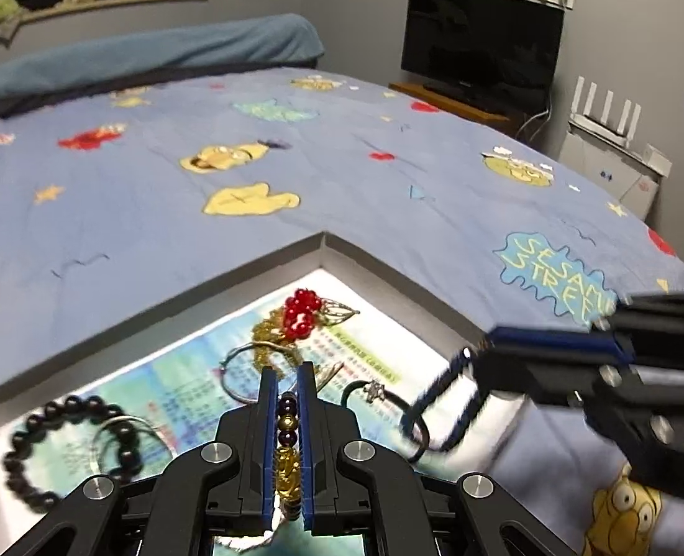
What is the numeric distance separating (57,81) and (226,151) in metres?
0.678

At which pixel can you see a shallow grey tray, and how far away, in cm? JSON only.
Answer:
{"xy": [227, 278], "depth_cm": 24.7}

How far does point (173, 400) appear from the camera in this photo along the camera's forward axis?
0.660ft

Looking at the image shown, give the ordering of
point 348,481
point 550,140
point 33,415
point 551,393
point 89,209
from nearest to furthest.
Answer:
1. point 348,481
2. point 551,393
3. point 33,415
4. point 89,209
5. point 550,140

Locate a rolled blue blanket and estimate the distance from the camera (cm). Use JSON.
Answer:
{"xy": [103, 60], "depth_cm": 75.8}

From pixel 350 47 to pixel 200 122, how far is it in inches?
68.19

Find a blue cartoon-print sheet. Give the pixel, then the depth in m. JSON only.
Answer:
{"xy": [140, 197], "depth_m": 0.379}

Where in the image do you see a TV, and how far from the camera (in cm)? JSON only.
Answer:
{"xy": [482, 41], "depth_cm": 124.7}

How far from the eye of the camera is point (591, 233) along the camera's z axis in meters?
0.448

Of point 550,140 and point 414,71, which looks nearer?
point 550,140

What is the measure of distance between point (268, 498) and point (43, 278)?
313 mm

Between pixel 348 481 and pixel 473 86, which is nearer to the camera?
pixel 348 481

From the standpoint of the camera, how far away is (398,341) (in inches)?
10.13

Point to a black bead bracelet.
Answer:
(66,445)

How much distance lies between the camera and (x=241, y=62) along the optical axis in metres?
0.975

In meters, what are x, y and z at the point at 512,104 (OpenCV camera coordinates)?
(0.681, -0.664, 1.277)

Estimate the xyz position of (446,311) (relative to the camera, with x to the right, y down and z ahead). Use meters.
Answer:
(0.068, 0.021, 0.241)

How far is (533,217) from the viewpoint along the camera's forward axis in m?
0.443

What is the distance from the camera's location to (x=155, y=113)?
2.099ft

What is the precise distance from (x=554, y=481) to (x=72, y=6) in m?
2.403

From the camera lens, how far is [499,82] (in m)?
1.279

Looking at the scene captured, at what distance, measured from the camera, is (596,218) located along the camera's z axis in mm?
495
